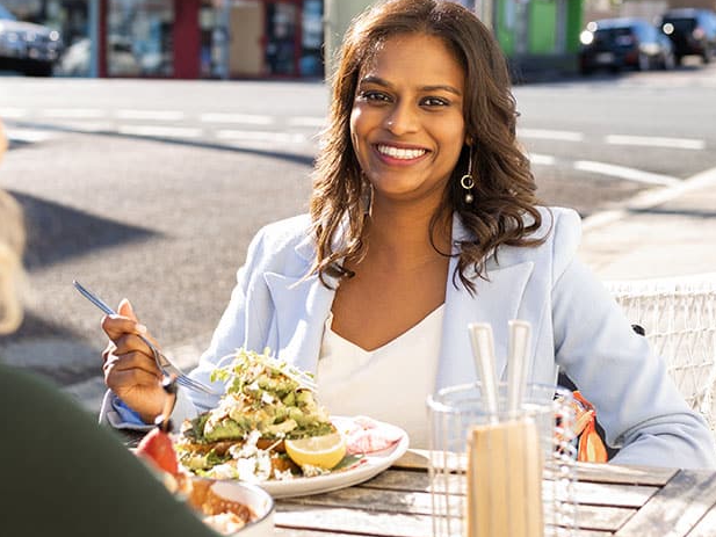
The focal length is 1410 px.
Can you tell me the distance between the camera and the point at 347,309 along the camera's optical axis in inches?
119

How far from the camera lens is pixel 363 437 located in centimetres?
232

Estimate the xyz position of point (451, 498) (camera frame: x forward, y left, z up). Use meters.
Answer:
(1.59, -0.11, -0.26)

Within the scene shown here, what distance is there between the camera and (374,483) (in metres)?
2.19

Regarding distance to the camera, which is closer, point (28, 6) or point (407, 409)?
point (407, 409)

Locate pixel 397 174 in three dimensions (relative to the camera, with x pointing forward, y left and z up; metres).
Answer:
(3.01, -0.08, 0.20)

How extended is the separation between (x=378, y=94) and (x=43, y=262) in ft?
20.5

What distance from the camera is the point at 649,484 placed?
2120mm

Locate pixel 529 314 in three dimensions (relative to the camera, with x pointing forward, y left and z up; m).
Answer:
(2.91, -0.36, -0.10)

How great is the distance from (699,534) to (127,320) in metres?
1.00

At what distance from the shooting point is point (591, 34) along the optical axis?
39986 millimetres

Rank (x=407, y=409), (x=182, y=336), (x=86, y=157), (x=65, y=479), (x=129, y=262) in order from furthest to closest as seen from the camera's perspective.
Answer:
(x=86, y=157) → (x=129, y=262) → (x=182, y=336) → (x=407, y=409) → (x=65, y=479)

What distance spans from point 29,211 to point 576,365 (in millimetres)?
8184

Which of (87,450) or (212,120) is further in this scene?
(212,120)

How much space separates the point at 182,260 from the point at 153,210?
2131 millimetres

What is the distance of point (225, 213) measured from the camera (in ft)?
35.6

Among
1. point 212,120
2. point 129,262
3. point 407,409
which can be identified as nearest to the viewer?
point 407,409

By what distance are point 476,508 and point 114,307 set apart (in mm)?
6464

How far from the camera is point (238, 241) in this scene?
380 inches

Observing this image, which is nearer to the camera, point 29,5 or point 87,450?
point 87,450

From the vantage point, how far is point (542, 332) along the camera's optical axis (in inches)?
114

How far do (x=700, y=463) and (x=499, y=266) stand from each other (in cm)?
59

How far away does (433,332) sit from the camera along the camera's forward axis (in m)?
2.93
